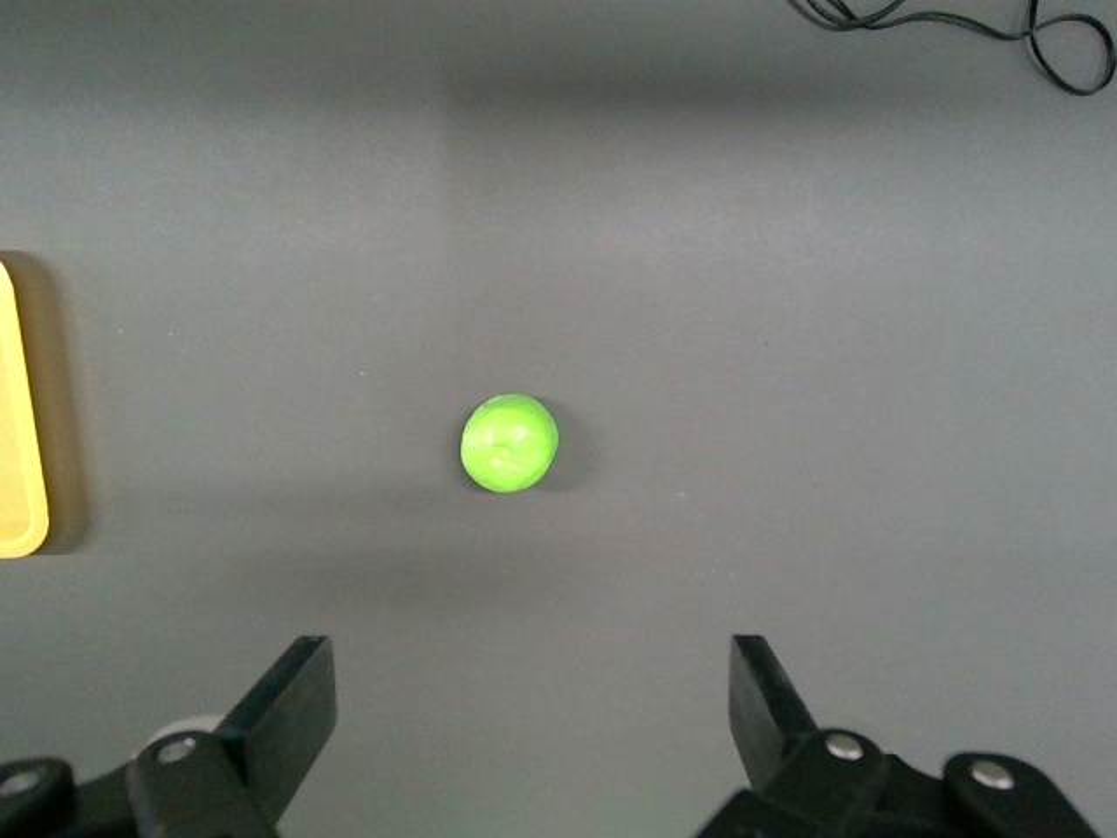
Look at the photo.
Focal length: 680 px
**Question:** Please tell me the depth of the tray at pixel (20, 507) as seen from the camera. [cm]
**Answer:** 59.8 cm

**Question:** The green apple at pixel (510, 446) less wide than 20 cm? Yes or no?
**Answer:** Yes

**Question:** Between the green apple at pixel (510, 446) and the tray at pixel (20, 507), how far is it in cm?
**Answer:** 45.8 cm

